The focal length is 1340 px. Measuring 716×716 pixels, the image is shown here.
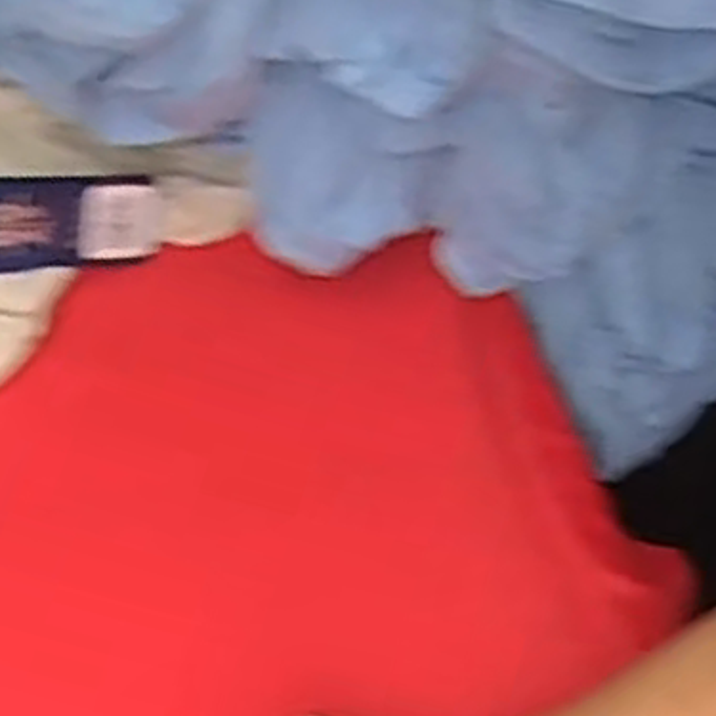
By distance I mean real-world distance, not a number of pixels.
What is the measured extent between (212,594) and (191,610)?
0.010 meters

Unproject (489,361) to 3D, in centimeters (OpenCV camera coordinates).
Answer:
(5.9, 0.2, 60.4)

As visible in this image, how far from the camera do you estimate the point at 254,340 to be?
58.3 cm

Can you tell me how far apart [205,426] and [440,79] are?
0.171m

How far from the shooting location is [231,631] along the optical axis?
0.519 m

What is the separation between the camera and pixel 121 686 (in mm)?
506

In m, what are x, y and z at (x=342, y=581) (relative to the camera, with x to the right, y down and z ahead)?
(-0.006, 0.090, 0.532)

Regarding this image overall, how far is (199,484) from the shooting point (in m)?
0.552

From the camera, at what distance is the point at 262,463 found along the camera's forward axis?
558 millimetres

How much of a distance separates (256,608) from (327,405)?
0.311 feet

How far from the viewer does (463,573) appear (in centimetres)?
53.6

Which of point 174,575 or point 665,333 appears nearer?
point 174,575

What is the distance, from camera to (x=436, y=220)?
63.8 cm

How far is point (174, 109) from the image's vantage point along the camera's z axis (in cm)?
57.6

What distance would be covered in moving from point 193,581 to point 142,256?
0.183 m

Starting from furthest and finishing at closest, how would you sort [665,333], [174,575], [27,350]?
[665,333], [27,350], [174,575]

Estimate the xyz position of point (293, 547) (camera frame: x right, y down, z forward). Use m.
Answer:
(-0.026, 0.077, 0.537)

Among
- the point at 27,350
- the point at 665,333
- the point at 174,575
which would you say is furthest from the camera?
the point at 665,333

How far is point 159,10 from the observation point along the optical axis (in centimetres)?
50.9

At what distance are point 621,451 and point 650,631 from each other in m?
0.192

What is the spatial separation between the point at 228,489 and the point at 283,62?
0.174 metres
